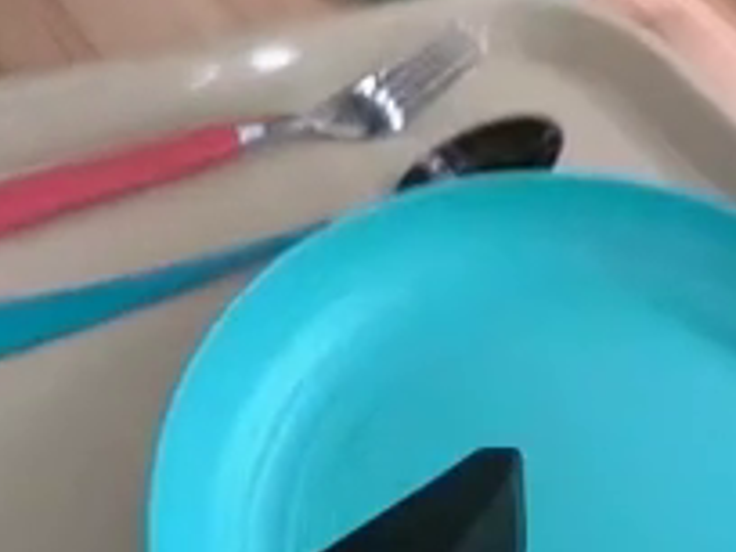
How far are the surface at [445, 138] and the surface at [492, 517] from each other?
Answer: 36.6 centimeters
What is the Euclidean distance between the surface at [452, 229] and the surface at [665, 124]?
Answer: 13.4 centimeters
Is the surface at [178, 276] farther from the camera than the surface at [138, 59]? Yes or no?
Answer: No
Please give distance of the surface at [178, 276] from the surface at [517, 322].
Answer: 10.4 centimeters
Is the surface at [517, 322] further back in the scene than the surface at [665, 124]? Yes or no?
Answer: No
